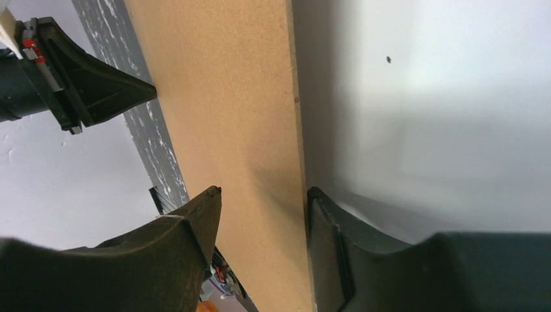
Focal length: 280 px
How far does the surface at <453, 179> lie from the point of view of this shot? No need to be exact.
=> Depth: 4 in.
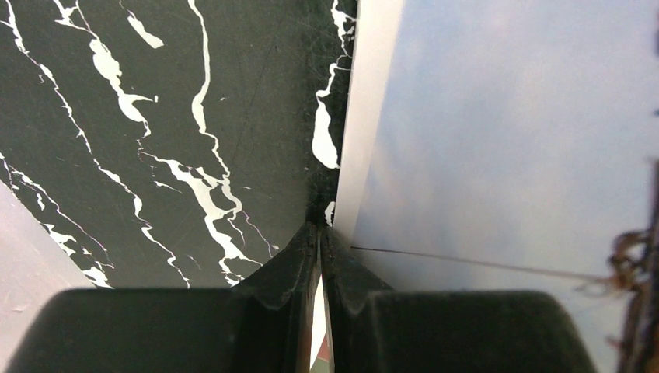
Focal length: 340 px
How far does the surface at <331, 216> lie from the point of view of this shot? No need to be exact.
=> Depth: 6 in.
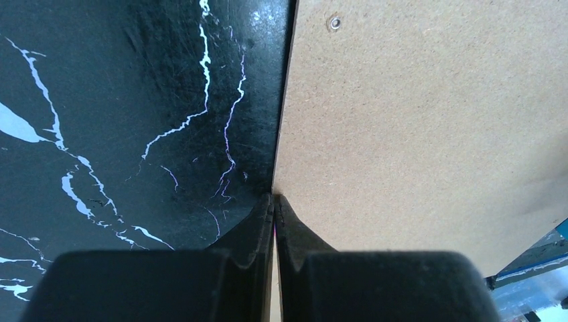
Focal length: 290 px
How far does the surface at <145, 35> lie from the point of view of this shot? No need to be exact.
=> Depth: 3 in.
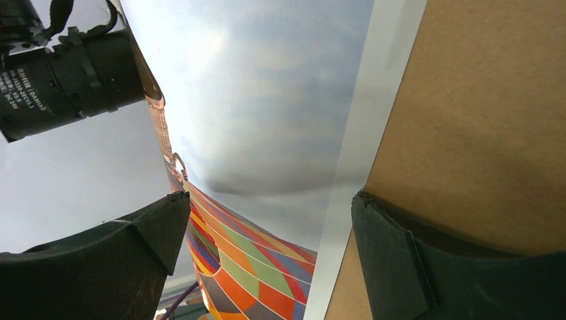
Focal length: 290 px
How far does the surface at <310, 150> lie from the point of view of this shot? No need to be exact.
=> Depth: 6 in.
